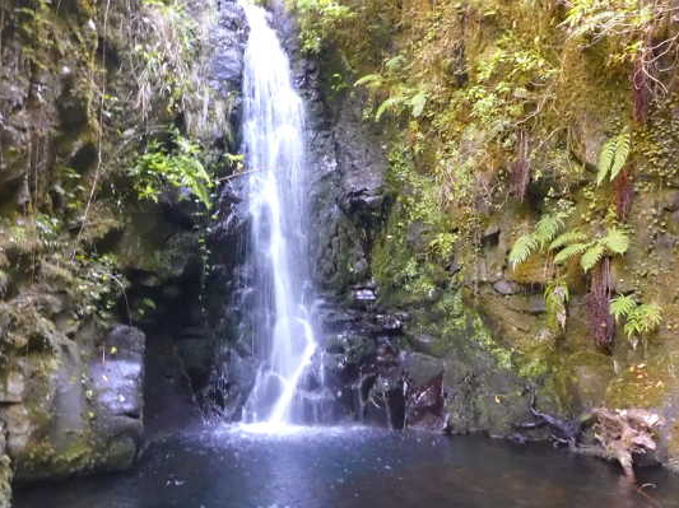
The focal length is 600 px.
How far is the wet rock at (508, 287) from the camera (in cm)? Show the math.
Edges: (492, 286), (520, 289)
True span ≈ 38.6 cm
Span in the image = √((520 − 492)² + (289 − 286)²) = 28 px
Depth = focal length × true span ÷ span in the image = 600 × 38.6 ÷ 28 = 827.1 cm
